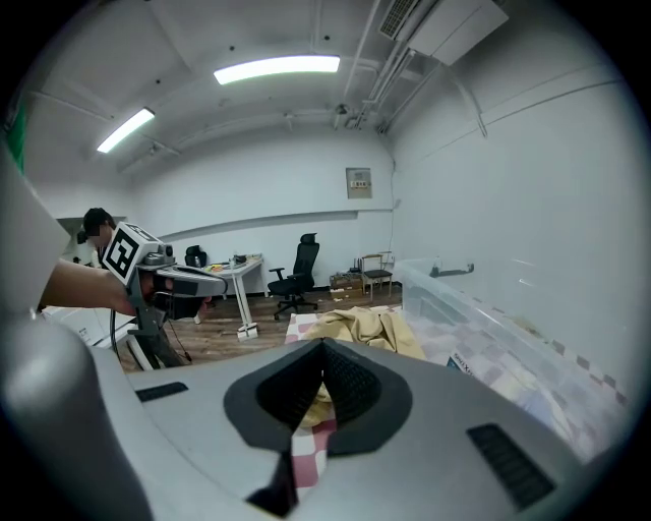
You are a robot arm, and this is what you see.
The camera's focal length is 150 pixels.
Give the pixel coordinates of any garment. (360, 325)
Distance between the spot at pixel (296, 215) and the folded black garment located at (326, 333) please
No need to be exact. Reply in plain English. I don't see a folded black garment.
